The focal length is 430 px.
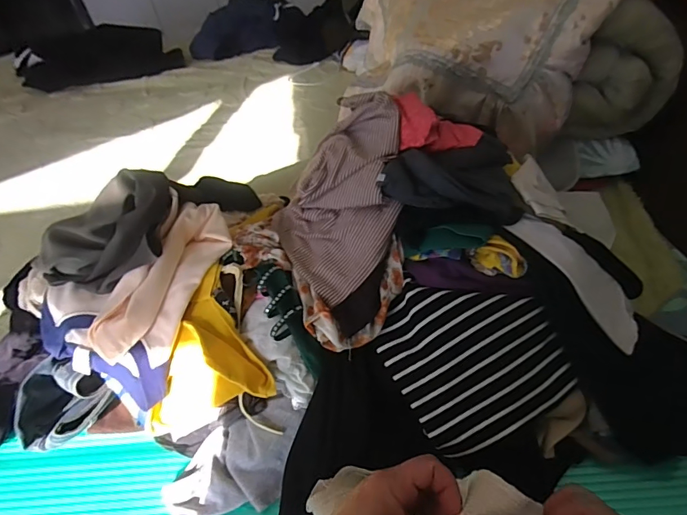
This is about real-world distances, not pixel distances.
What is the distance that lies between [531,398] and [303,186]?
0.404 meters

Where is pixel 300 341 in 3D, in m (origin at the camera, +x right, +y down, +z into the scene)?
(-0.052, 0.104, 0.528)

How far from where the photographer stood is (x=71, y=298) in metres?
0.593

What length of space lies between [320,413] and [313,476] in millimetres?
75

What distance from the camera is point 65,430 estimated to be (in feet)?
1.752

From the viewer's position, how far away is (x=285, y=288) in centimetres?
53.4

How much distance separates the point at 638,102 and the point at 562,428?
0.600 meters

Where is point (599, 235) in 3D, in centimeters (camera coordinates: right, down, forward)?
(49.5, -4.1, 80.6)

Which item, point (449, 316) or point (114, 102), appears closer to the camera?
point (449, 316)

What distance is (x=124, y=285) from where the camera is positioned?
1.806 feet

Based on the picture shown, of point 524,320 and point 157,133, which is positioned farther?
point 157,133

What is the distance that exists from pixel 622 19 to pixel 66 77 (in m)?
1.641

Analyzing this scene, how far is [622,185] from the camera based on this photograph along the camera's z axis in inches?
32.93

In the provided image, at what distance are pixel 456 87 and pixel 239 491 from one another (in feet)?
2.376

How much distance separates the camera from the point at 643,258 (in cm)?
74.7

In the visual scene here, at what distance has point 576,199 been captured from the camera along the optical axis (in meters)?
0.836

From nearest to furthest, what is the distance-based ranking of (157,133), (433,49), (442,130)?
(442,130), (433,49), (157,133)

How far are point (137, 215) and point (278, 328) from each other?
0.774 feet

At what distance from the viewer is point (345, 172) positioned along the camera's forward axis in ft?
1.882

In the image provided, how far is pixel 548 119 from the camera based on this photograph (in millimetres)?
771

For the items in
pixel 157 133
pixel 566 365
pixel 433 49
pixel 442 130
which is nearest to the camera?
pixel 566 365

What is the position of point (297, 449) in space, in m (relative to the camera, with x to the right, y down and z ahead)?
(-0.055, 0.239, 0.524)

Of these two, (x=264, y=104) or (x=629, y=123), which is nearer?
(x=629, y=123)
